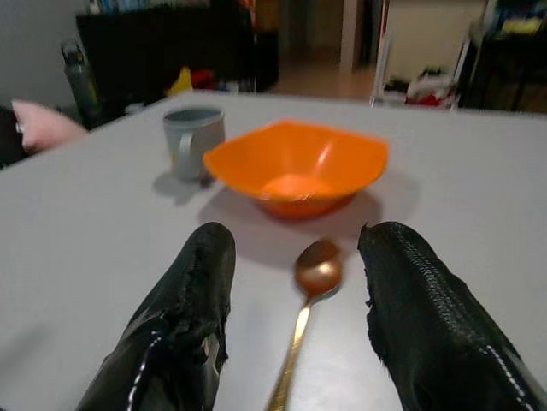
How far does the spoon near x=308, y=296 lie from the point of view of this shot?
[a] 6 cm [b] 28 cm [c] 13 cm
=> b
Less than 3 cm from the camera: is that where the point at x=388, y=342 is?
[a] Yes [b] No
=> b
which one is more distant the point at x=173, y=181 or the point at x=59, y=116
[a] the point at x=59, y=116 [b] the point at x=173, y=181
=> a
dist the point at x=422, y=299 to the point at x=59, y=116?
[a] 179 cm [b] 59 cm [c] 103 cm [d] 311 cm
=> c
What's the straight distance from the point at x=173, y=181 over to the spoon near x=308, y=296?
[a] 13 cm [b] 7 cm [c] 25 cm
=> c
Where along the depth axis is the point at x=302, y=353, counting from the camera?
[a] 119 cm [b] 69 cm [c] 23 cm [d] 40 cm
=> c
